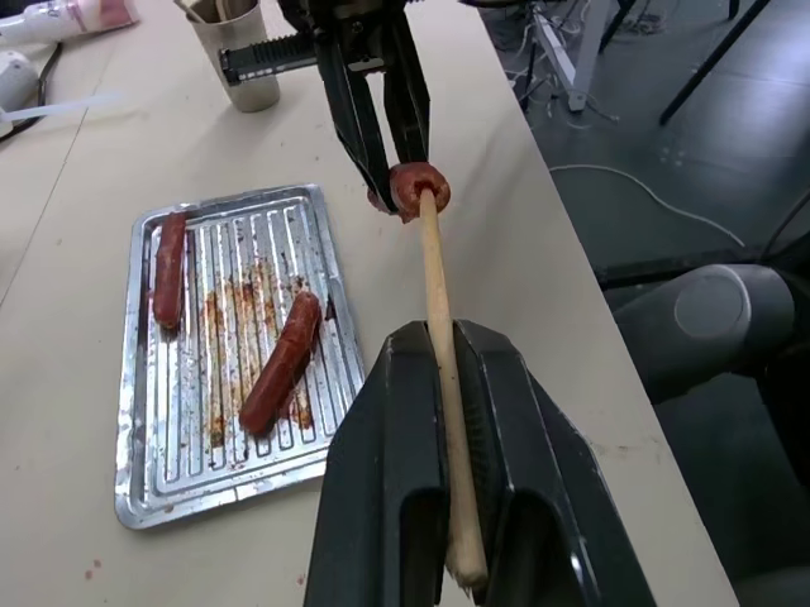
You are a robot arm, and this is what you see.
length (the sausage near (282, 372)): 0.09 meters
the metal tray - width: 0.14 meters
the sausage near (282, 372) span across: 0.02 meters
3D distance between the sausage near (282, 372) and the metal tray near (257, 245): 0.11 meters
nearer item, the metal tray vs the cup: the metal tray
